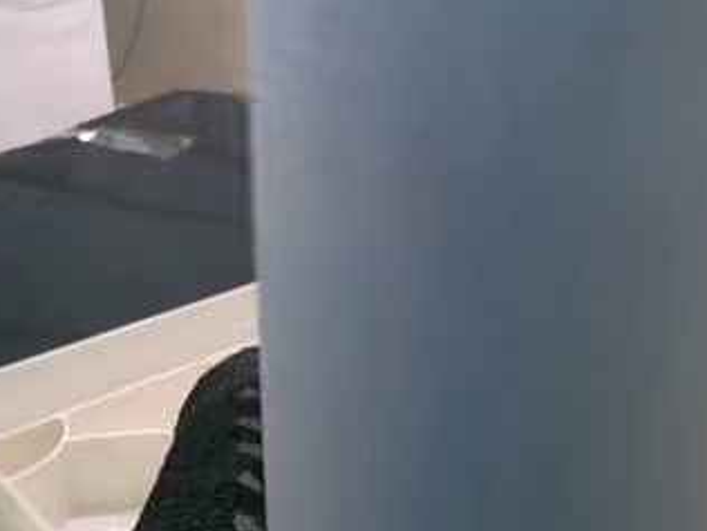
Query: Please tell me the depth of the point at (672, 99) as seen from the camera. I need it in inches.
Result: 2.2 inches.
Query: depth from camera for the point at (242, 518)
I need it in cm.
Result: 6.2 centimeters.
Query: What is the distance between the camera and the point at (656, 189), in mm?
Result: 57 millimeters.
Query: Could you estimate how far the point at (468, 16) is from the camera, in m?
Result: 0.056 meters.
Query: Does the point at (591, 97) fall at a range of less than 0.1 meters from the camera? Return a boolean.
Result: True
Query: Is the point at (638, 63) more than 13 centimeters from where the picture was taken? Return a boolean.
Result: False
